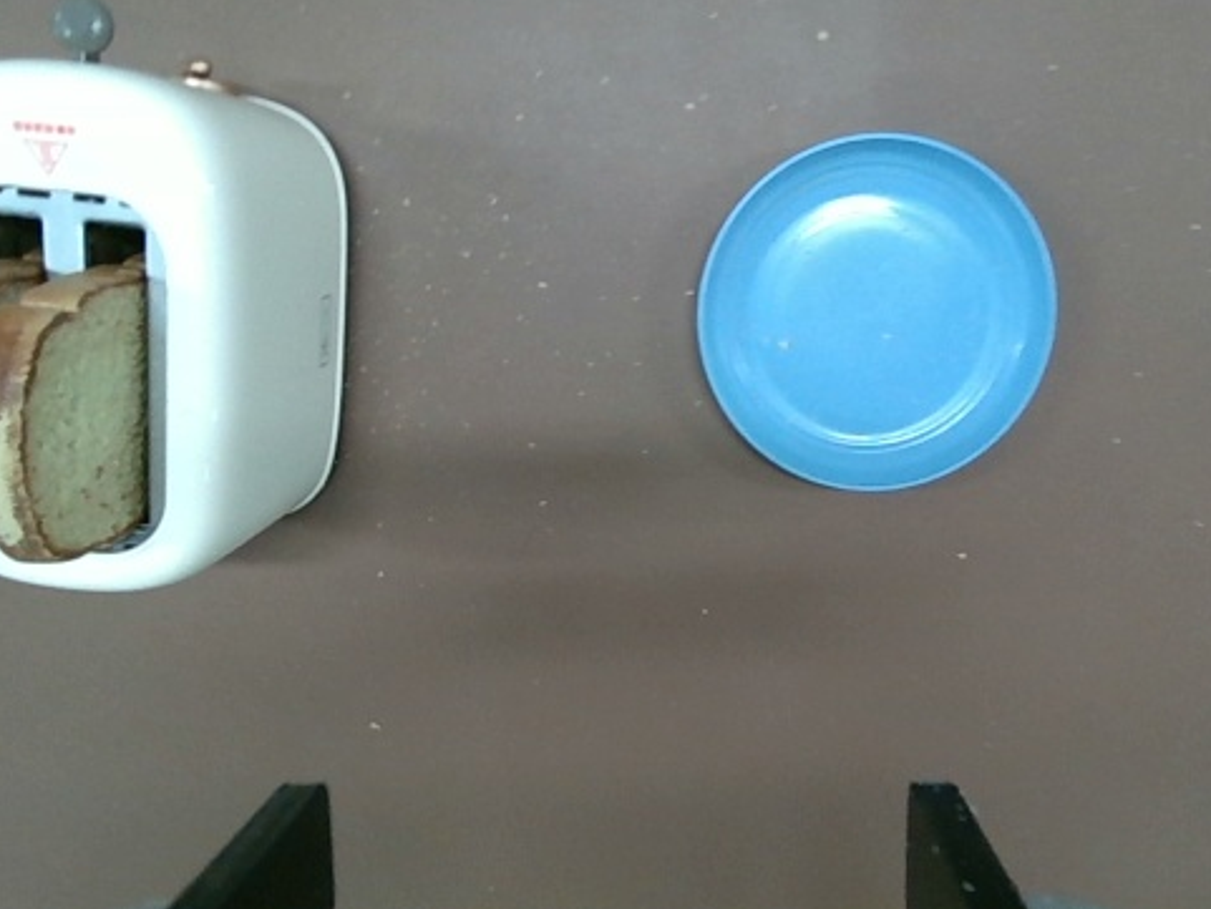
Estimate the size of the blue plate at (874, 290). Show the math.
True size ≈ 19.8 cm
Opposite edges: (876, 134), (876, 489)
Size in the image = 489 - 134 = 355 px
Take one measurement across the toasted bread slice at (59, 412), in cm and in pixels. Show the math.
True size ≈ 10.6 cm
Opposite edges: (59, 278), (59, 560)
Size in the image = 560 - 278 = 282 px
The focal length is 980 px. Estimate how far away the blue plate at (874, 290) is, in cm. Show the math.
Depth = focal length * true size / size in the image = 980 * 19.8 / 355 = 54.7 cm
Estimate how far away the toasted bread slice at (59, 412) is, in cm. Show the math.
Depth = focal length * true size / size in the image = 980 * 10.6 / 282 = 36.8 cm
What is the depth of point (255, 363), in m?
0.432
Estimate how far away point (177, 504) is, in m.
0.411
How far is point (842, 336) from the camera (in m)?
0.557
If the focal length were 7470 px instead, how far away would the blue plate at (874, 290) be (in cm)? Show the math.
Depth = focal length * true size / size in the image = 7470 * 19.8 / 355 = 416.6 cm
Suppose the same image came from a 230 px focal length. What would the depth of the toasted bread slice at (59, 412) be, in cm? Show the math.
Depth = focal length * true size / size in the image = 230 * 10.6 / 282 = 8.6 cm
